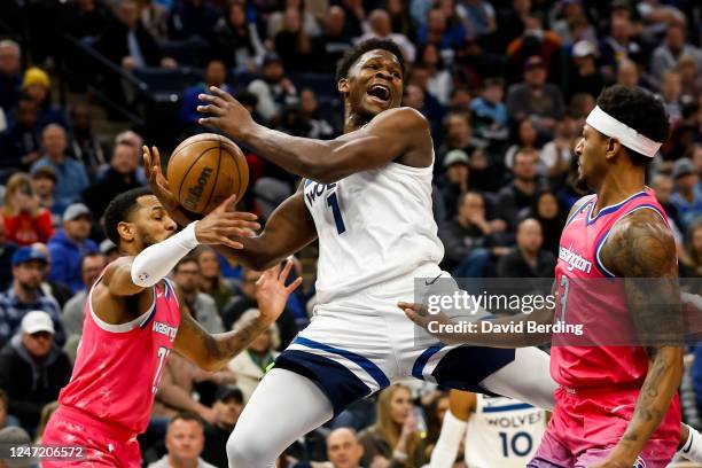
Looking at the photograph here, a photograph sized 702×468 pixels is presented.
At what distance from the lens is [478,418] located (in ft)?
27.1

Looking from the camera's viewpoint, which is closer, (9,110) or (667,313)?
(667,313)

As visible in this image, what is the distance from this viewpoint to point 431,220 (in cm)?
552

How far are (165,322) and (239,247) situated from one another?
764 mm

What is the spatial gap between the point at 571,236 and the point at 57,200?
7.84 meters

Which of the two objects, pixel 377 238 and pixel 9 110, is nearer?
pixel 377 238

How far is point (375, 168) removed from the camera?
5406 mm

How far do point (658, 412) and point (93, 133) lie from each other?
983cm

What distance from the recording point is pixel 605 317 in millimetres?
4809

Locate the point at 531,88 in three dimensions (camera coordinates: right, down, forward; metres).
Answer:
(2.32, -1.86, 15.70)

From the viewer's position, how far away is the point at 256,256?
5.91 metres

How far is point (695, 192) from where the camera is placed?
1416cm

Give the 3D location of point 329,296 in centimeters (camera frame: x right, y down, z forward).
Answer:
(-9, 28, 542)

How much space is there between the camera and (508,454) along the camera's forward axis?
8.17 meters

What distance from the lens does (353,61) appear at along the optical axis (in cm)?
589

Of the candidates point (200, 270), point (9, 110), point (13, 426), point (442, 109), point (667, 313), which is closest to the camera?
point (667, 313)

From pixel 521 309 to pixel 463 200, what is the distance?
6.91 metres

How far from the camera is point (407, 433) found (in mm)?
9359

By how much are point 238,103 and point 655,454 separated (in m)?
2.28

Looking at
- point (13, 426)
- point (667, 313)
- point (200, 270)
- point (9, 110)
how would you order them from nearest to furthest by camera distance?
point (667, 313) → point (13, 426) → point (200, 270) → point (9, 110)

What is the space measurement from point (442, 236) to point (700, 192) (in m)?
3.99

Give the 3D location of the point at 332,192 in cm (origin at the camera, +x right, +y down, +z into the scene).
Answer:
(-9, -19, 551)

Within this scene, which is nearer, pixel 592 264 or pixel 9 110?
pixel 592 264
